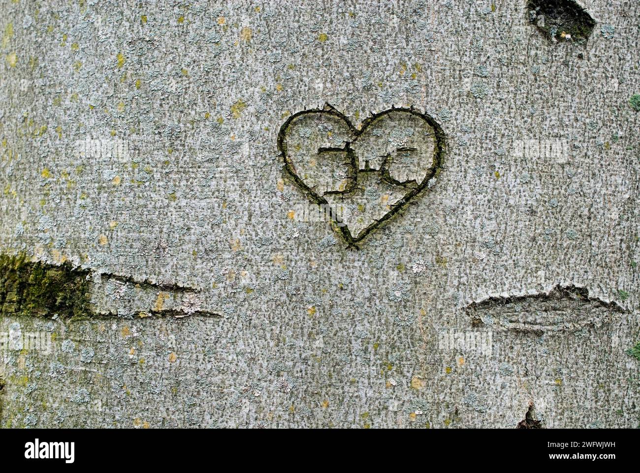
A string stretched from the heart carving outline at pixel (354,166) to point (156,137) would measure 0.161 m.
A string stretched from point (347,71) to the carved heart at pixel (361,163) would measure 0.074 m.
A string stretched from point (263,389) to point (557,180) would measure 0.286 m.
The range from the camera to point (557,180) is 0.589 m.
The depth at point (156,137) is 0.596 m.
The distance from the camera to the carved heart at pixel (361,163) is 0.590 m.
The range from the camera to the heart carving outline at pixel (354,166) is 0.590 m.
In camera coordinates, point (347,71) has a depth of 0.589 m.
